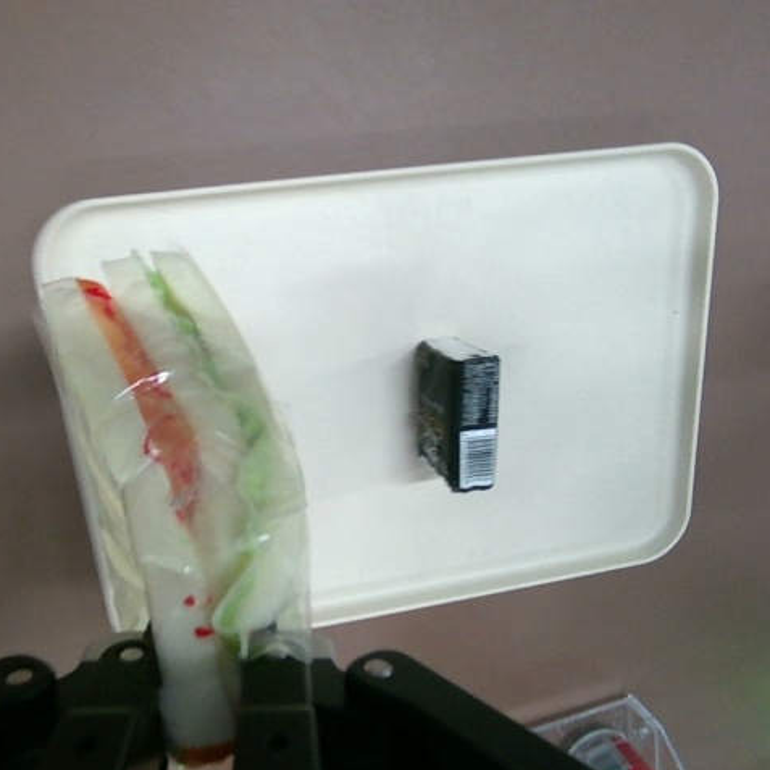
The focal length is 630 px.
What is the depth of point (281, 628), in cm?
12.2
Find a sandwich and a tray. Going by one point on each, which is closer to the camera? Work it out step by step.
Sandwich: at (179, 467), depth ~ 13.6 cm
Tray: at (583, 241), depth ~ 36.3 cm
Depths: 13.6 < 36.3
Closer to the camera: sandwich
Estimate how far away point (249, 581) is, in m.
0.124
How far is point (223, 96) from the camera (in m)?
0.314
